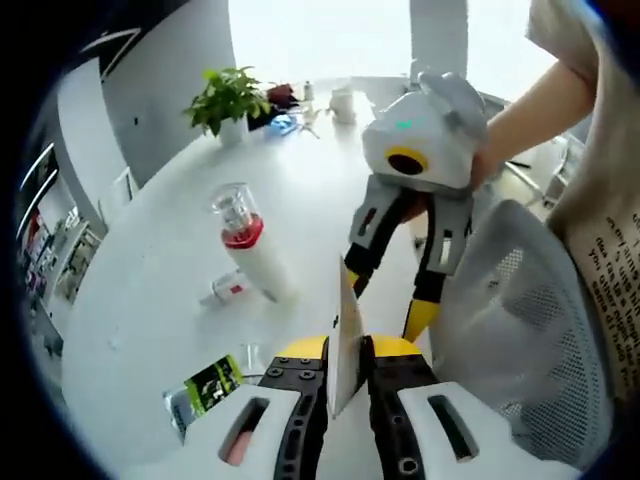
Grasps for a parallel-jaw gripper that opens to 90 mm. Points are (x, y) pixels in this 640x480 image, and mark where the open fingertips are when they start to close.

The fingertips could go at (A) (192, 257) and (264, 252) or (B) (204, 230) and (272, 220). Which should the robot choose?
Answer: B

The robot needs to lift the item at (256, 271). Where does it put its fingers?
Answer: [[204, 229], [274, 215]]

